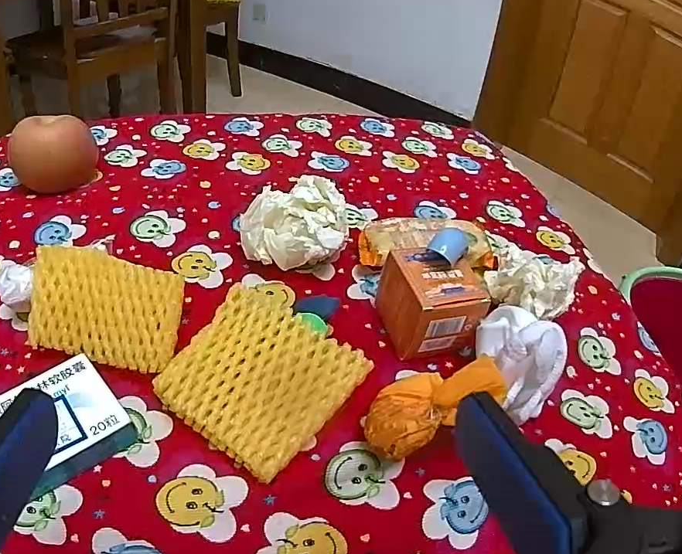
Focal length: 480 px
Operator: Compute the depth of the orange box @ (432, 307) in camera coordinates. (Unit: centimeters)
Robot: approximately 23.9cm
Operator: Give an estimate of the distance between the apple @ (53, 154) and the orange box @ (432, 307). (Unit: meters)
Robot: approximately 0.296m
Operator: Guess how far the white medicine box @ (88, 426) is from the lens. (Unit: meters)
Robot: approximately 0.178m
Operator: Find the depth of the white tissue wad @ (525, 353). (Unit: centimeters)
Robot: approximately 22.2cm
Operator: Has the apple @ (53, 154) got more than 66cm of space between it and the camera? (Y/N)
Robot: N
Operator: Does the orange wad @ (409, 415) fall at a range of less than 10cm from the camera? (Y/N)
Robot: N
